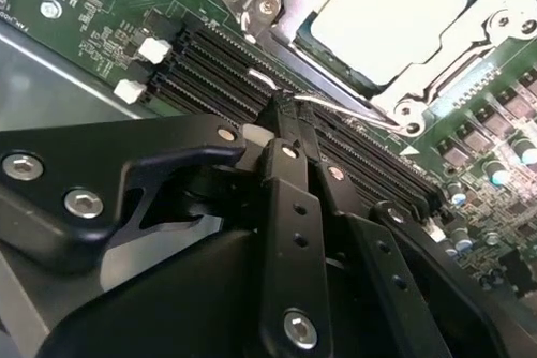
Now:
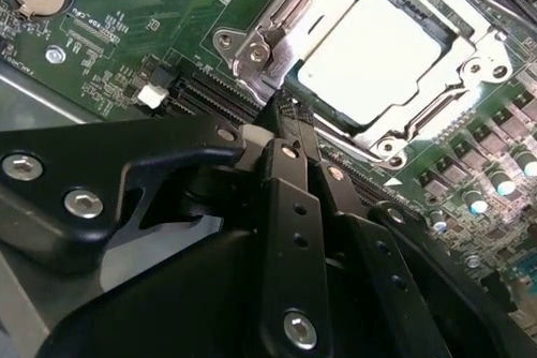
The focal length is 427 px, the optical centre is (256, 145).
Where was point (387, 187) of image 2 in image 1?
[403, 156]
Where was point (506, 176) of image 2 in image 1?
[531, 144]
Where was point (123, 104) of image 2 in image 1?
[124, 64]
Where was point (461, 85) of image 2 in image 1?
[487, 41]
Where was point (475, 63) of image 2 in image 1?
[503, 16]
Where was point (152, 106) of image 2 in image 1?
[155, 62]
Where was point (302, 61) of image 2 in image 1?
[316, 13]
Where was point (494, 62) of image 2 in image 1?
[524, 15]
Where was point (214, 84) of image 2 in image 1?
[221, 40]
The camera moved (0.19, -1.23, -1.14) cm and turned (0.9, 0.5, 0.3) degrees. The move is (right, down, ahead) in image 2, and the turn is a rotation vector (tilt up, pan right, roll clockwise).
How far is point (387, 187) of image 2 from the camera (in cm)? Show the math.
Same point in image 1: (403, 156)
Lens distortion: small
With the camera's turn undone = (403, 156) rotated by (-0.9, -0.5, -0.3) degrees = (399, 162)
Parallax in y = 162 - 187 = -25 px
Pixels from centre = 162 - 145 = 17 px
Depth = (focal length * move down - pixels from centre * move ahead) / parallax = (427 * (-1.23) - 17 * (-1.14)) / (-25) = (-525.21 - (-19.38)) / (-25) = -505.83 / (-25) = 20.2 cm
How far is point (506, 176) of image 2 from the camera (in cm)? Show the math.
Same point in image 1: (531, 144)
Lens distortion: small
With the camera's turn undone = (531, 144) rotated by (-0.9, -0.5, -0.3) degrees = (526, 149)
Parallax in y = 149 - 176 = -27 px
Pixels from centre = 149 - 145 = 4 px
Depth = (focal length * move down - pixels from centre * move ahead) / parallax = (427 * (-1.23) - 4 * (-1.14)) / (-27) = (-525.21 - (-4.56)) / (-27) = -520.65 / (-27) = 19.3 cm
